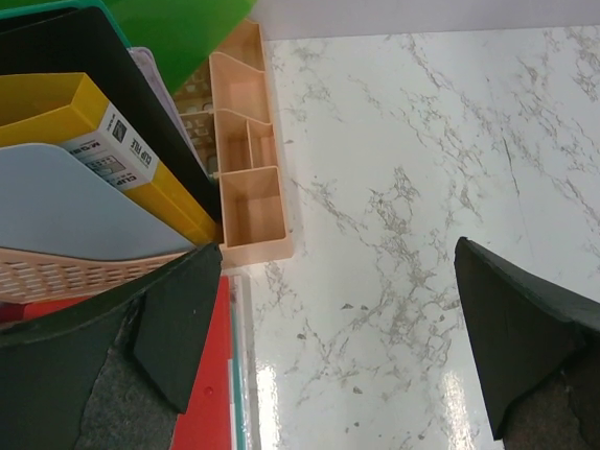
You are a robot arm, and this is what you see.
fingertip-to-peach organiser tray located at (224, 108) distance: 39.8 cm.
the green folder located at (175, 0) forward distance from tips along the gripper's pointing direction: 35.4 cm.
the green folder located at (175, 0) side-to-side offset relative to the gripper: Left 17.1 cm.
